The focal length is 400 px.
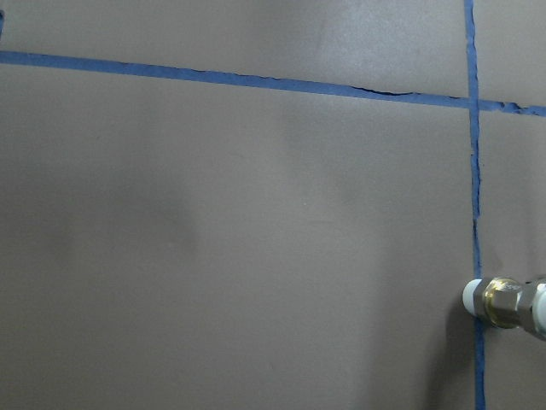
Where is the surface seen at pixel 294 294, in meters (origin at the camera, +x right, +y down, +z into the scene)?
(0.017, 0.069, 0.317)

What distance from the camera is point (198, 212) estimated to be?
311mm

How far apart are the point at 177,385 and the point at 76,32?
283mm

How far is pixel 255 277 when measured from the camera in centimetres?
31.3

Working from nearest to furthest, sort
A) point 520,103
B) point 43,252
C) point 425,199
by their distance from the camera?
point 43,252 → point 425,199 → point 520,103

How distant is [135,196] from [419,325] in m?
0.252

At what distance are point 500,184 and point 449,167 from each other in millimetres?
52

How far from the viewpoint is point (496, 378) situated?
336 mm

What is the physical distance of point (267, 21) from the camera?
33.8 cm

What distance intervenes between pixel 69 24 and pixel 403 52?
0.281 meters

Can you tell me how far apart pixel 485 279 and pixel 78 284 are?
1.039ft

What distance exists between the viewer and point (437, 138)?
35.2 centimetres

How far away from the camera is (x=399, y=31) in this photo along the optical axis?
357 millimetres

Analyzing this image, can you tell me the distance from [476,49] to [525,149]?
0.103 meters

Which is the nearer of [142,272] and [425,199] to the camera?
[142,272]

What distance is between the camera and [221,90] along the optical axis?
32.5 cm

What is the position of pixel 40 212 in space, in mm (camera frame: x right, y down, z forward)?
(-172, 4, 293)

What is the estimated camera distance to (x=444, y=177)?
34.9 cm

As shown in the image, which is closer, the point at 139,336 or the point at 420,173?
the point at 139,336

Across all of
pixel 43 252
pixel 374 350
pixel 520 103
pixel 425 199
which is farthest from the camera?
pixel 520 103

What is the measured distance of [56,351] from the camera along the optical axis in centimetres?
28.4

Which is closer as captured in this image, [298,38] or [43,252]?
[43,252]

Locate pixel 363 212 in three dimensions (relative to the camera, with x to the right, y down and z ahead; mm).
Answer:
(76, 4, 333)
